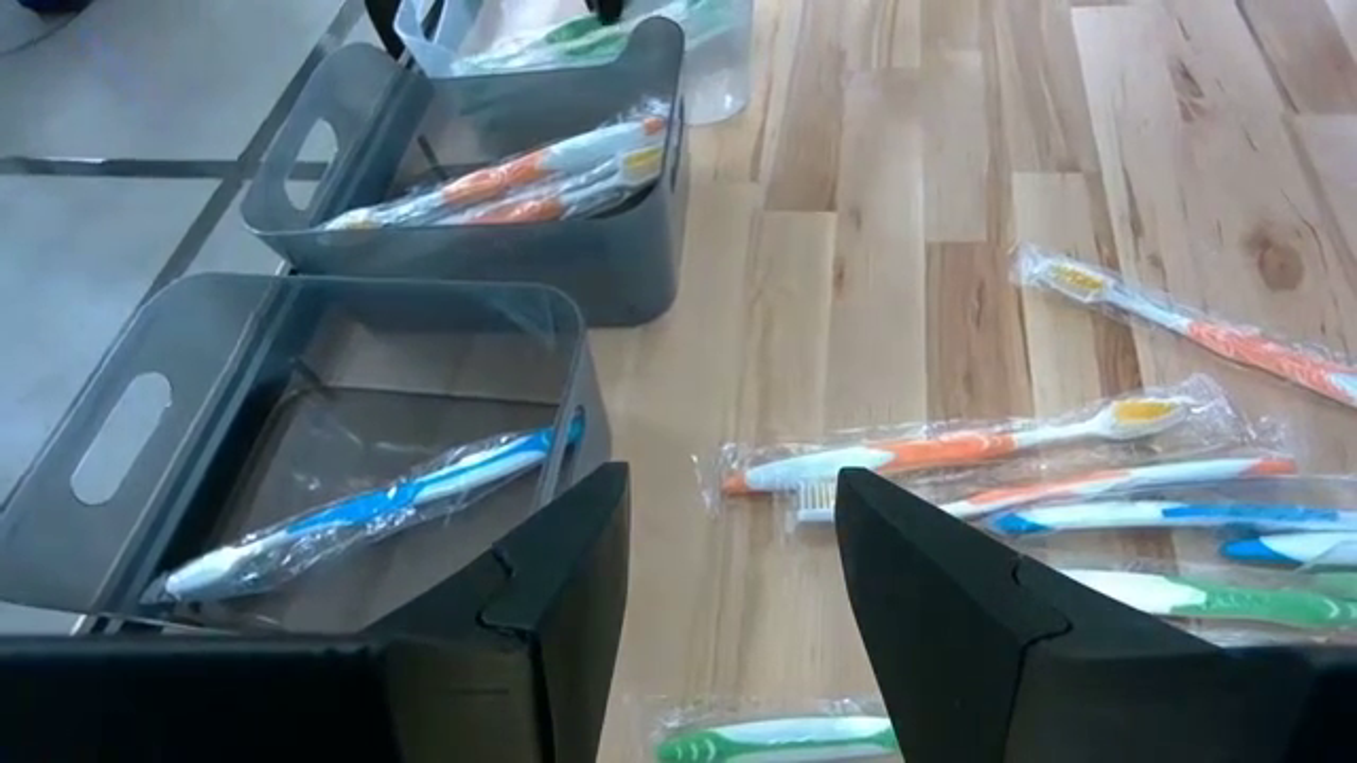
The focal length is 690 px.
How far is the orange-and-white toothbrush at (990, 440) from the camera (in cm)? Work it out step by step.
Physical size ≈ 19.1 cm
Endpoints: (724, 481), (1187, 410)
Size in pixels = √((1187 - 724)² + (481 - 410)²) = 468 px
Distance from the camera = focal length · physical size / size in pixels = 690 · 19.1 / 468 = 28.2 cm
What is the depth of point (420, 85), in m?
0.384
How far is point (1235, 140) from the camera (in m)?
0.349
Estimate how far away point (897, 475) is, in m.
0.283
